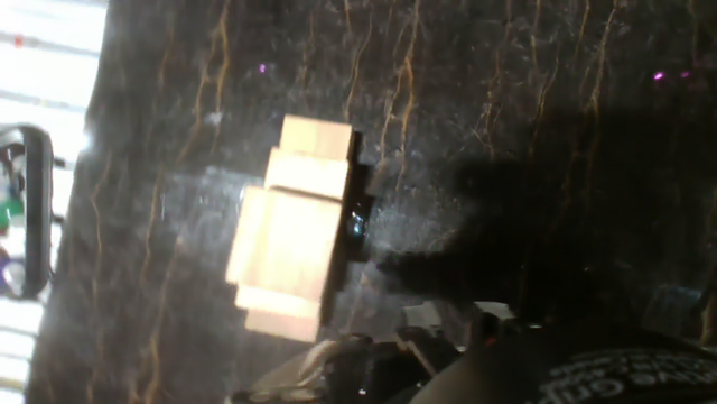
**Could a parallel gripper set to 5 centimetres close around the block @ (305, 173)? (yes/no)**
yes

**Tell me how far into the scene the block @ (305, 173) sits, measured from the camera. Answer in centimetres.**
30.0

